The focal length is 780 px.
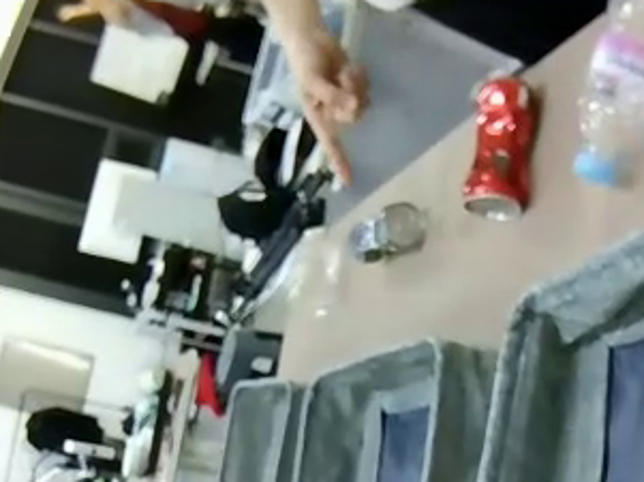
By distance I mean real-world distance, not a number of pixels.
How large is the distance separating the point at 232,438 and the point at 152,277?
431.7cm

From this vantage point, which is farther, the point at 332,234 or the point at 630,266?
the point at 332,234

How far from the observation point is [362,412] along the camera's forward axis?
83.5cm

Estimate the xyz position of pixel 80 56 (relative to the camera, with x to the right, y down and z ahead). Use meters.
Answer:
(-1.619, -1.276, 5.056)

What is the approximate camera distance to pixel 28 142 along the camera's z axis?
16.161 ft

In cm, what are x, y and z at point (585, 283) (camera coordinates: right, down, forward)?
(16.0, 2.3, 45.9)

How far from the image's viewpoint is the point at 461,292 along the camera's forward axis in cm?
74.9

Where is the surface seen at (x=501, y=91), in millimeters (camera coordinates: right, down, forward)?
(162, -140, 697)

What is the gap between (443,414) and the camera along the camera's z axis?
567mm

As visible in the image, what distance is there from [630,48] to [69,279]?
4.899 metres

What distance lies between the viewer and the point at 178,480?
2.421 meters

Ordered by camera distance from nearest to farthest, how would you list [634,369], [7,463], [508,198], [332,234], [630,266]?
[630,266], [634,369], [508,198], [332,234], [7,463]

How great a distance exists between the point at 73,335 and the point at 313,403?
464.3 cm

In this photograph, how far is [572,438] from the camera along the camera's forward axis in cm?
50.0

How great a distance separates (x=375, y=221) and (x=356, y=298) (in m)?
0.155

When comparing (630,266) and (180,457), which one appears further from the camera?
(180,457)

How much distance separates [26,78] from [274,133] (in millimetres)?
3229

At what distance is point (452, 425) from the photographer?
1.859 feet

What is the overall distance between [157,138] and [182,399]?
2.999 m

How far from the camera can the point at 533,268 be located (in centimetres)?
63.7

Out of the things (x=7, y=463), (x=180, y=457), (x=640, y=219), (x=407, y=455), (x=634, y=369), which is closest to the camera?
(x=634, y=369)

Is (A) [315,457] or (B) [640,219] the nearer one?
(B) [640,219]

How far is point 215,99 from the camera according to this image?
5375 millimetres
